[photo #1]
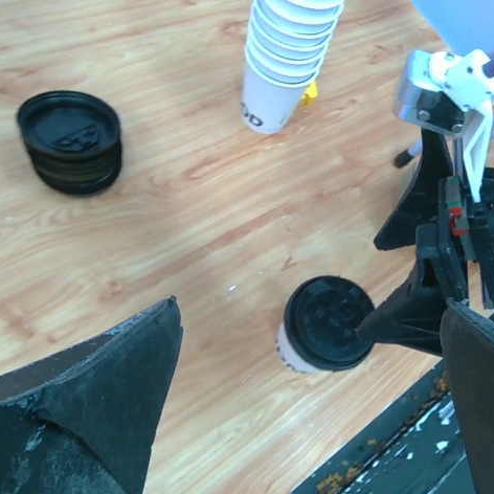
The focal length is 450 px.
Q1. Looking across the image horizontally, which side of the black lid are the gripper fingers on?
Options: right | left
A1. left

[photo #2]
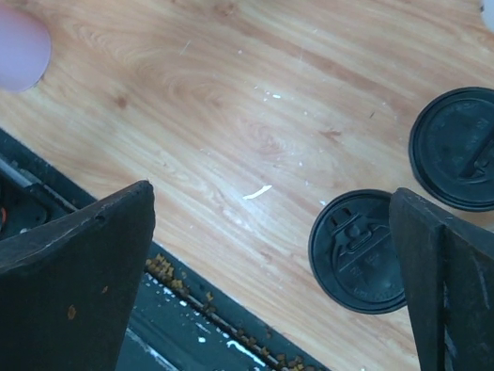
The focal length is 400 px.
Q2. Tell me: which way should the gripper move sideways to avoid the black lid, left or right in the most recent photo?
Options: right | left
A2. left

